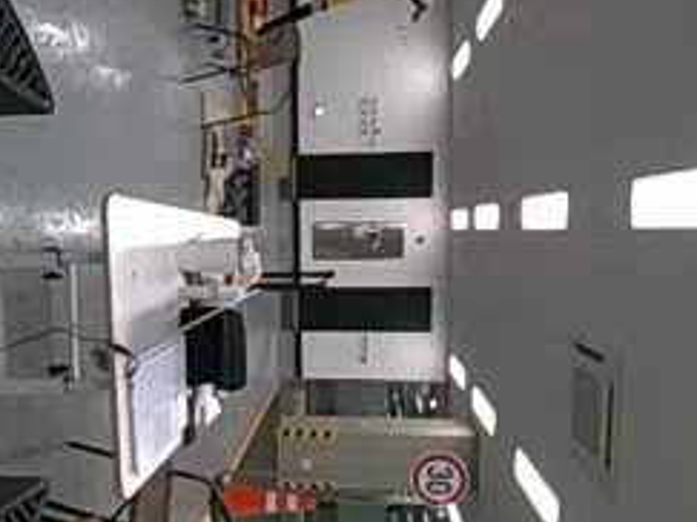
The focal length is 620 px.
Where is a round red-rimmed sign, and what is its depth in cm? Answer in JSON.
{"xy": [440, 471], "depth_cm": 489.4}
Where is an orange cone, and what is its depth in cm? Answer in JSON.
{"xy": [248, 500], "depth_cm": 485.6}
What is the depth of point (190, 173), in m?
4.317
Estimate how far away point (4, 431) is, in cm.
203.0
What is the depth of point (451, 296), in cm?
907.2
